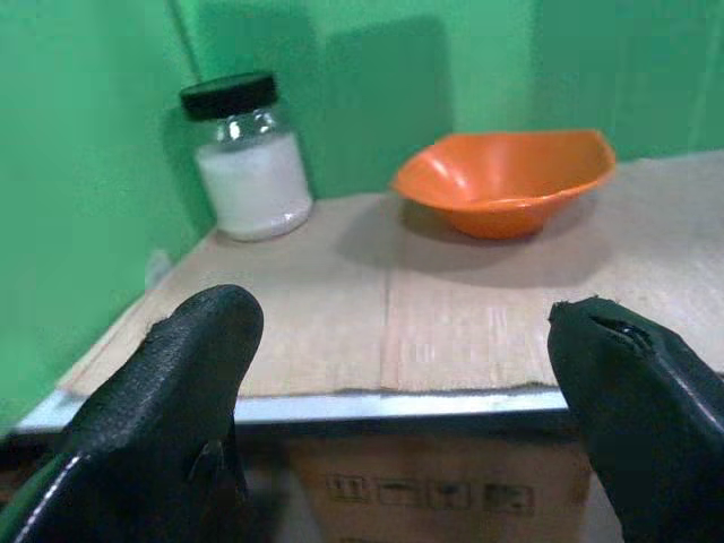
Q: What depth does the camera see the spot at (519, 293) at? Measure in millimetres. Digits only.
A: 329
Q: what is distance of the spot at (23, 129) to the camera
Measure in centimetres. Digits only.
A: 32.9
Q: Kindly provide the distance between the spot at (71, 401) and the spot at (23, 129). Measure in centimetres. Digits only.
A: 19.8
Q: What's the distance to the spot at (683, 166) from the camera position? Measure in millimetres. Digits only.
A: 467
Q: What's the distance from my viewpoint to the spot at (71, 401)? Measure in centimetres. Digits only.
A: 31.7
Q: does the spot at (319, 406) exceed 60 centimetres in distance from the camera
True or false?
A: false
